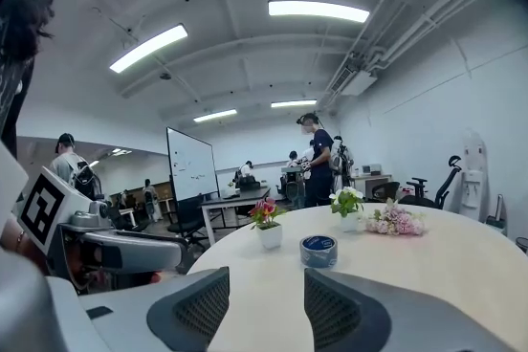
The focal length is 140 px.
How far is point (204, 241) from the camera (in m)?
2.421
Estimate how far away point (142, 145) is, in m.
3.034
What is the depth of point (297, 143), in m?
4.789
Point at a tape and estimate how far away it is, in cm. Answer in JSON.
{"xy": [319, 252], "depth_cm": 30.0}
